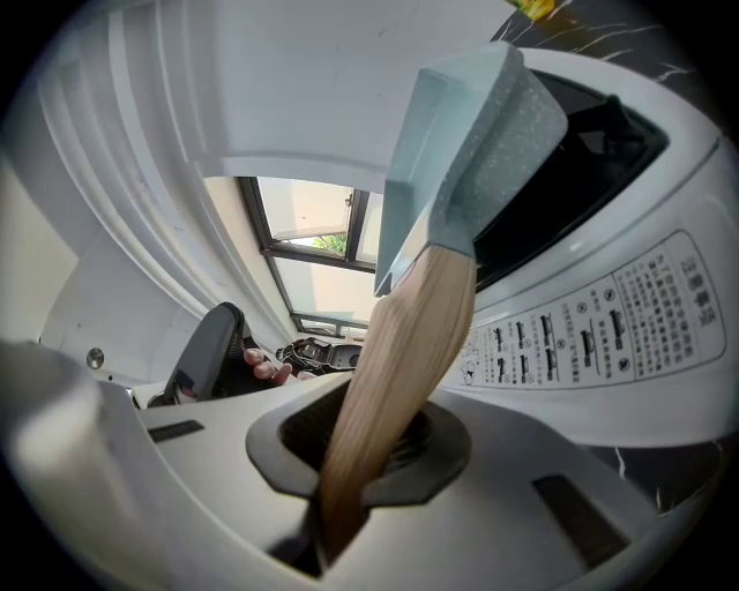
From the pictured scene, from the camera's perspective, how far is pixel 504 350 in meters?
0.08

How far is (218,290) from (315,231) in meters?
1.10

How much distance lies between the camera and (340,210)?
4.705 feet

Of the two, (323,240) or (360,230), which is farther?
(323,240)

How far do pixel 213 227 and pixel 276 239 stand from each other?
67.3cm

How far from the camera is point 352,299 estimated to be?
8.662 ft

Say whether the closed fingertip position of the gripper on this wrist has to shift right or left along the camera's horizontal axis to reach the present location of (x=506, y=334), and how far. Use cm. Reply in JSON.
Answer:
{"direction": "right", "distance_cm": 8.5}

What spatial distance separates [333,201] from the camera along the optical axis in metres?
1.36

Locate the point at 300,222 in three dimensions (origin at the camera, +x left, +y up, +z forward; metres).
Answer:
(0.629, 0.655, 1.530)

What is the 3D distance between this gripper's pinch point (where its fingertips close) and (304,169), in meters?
0.94

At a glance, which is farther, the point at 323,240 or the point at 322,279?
the point at 322,279

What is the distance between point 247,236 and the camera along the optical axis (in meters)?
1.34

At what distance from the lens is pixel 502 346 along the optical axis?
81 mm

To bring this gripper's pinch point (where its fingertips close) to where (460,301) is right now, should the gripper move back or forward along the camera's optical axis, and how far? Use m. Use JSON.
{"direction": "back", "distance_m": 0.051}

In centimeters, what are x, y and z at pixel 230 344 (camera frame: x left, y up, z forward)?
(11.5, -4.5, 12.0)

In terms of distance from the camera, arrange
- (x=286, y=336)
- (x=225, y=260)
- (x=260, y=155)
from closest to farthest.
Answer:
(x=260, y=155), (x=225, y=260), (x=286, y=336)

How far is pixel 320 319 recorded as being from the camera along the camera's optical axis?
10.925 feet

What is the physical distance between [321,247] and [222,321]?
1.74 metres

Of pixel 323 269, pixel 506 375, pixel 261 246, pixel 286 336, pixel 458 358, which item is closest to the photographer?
pixel 506 375

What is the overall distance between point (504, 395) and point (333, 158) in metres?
0.96

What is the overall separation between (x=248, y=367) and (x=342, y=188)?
1.43 meters

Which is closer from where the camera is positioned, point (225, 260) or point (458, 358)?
point (458, 358)

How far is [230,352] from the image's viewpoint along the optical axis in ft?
0.41

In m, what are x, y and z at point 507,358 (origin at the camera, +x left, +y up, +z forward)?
(-0.076, -0.037, 0.076)

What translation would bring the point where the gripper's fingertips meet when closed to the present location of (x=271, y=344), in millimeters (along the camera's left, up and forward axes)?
(1800, -968, 2880)

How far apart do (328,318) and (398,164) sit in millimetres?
3348

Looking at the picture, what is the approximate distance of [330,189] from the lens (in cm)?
126.1
